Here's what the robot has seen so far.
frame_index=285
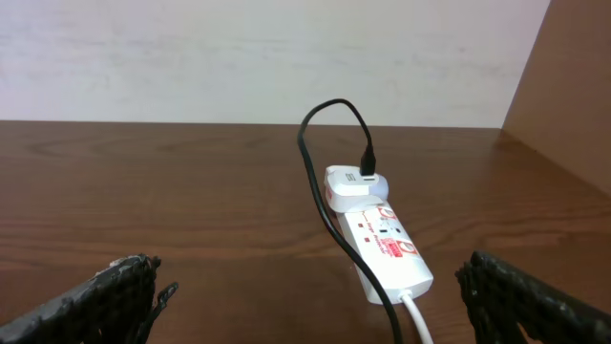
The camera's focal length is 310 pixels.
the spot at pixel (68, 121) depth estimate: 56.9 centimeters.
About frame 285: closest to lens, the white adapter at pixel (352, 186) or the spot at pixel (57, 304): The spot at pixel (57, 304).
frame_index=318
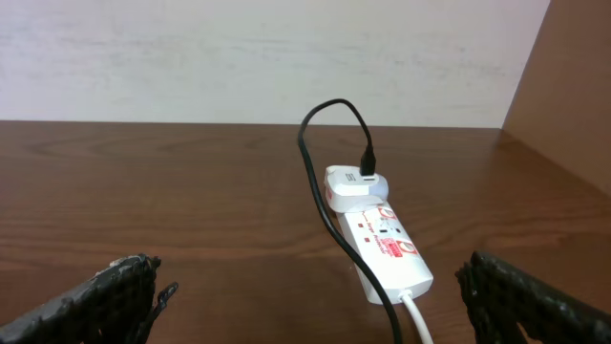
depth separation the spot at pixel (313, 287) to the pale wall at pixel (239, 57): 25.6 centimeters.
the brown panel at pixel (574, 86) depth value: 53.1 centimeters.
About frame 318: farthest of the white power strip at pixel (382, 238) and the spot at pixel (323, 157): The spot at pixel (323, 157).
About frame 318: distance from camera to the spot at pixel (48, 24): 48.7 centimeters.
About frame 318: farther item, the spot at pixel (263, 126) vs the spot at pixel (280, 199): The spot at pixel (263, 126).
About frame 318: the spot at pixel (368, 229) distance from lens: 33.5 centimeters.
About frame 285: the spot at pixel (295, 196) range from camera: 42.1 centimeters.
